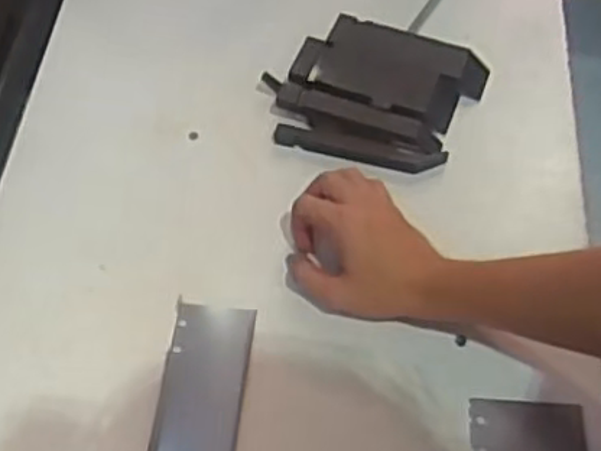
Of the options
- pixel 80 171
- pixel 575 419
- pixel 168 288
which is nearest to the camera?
pixel 575 419

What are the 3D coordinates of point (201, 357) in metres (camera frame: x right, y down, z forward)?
(-0.075, 0.101, 0.652)

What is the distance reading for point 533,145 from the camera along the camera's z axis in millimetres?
761

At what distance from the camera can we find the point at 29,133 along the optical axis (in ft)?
2.615

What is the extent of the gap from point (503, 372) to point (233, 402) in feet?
0.657

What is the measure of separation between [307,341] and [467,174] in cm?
20.9

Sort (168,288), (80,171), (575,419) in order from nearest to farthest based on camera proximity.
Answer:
(575,419) < (168,288) < (80,171)

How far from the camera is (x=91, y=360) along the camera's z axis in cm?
65.9

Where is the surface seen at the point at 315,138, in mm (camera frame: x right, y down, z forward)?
(13, -77, 766)

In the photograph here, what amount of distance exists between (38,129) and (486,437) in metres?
0.482

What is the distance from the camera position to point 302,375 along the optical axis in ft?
2.119

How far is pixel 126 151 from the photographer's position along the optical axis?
0.776 m

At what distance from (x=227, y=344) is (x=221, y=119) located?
231 mm

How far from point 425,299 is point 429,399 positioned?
74 mm

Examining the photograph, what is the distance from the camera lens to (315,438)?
61.4 cm

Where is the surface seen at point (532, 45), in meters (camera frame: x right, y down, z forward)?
(0.215, -0.167, 0.823)

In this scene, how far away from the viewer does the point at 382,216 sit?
666 millimetres

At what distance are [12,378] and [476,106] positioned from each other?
46.0cm

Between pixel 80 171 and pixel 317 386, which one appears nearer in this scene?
pixel 317 386

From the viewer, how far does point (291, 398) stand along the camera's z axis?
24.95 inches

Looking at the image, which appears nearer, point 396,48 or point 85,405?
point 85,405

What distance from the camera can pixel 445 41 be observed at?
2.696 ft
